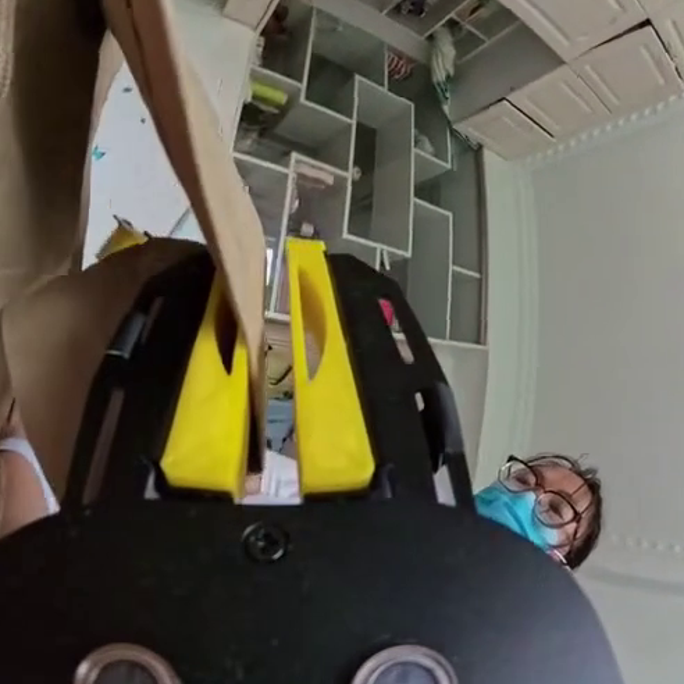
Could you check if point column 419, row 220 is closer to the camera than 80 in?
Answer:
nope
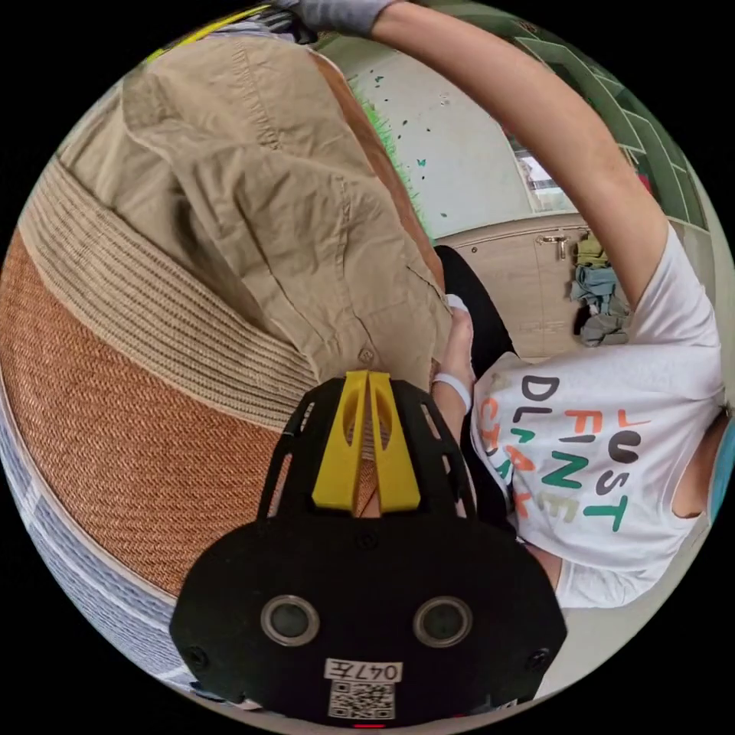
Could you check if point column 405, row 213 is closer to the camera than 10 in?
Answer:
nope
